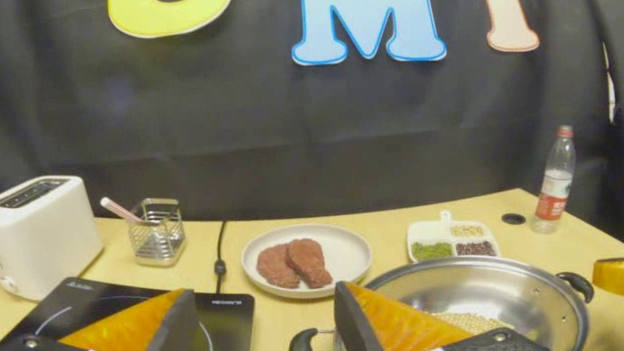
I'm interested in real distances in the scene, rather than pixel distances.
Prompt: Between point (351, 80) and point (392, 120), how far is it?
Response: 0.141 m or so.

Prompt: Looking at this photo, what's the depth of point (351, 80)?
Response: The depth is 0.671 m.

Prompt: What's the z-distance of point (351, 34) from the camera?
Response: About 0.636 m.

